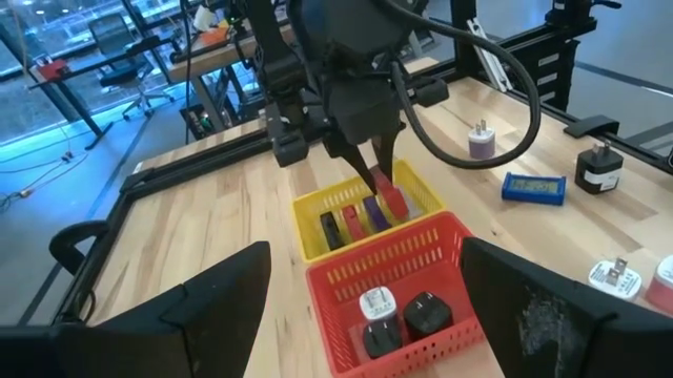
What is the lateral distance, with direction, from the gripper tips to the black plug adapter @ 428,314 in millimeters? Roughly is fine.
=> 61 mm to the right
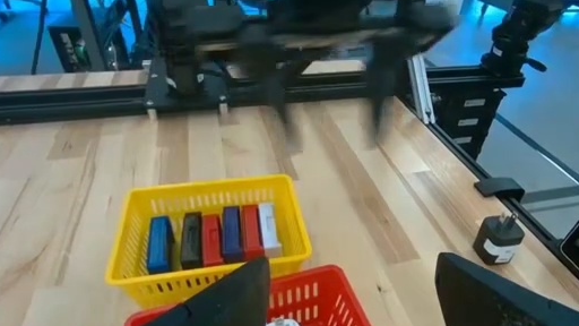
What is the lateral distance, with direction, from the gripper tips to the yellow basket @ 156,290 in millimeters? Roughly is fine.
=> 137 mm to the left
